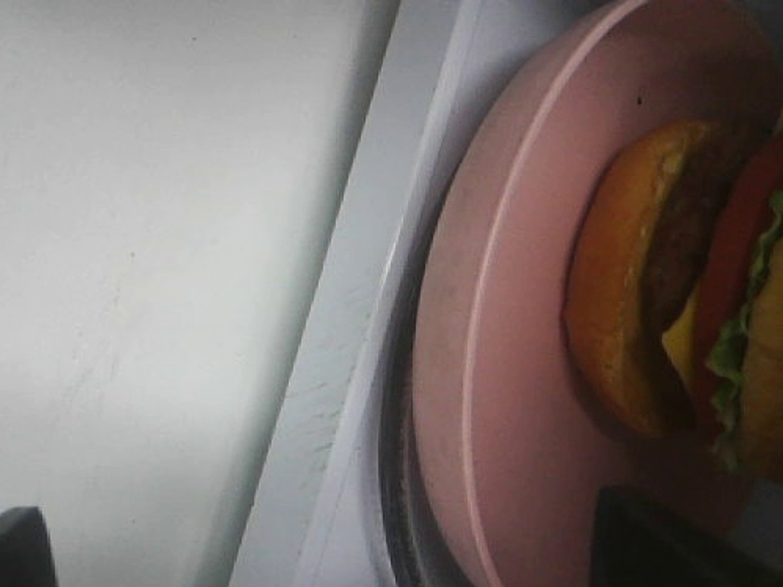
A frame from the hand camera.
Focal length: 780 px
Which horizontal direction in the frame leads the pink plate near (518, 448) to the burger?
right
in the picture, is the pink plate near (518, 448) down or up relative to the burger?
down
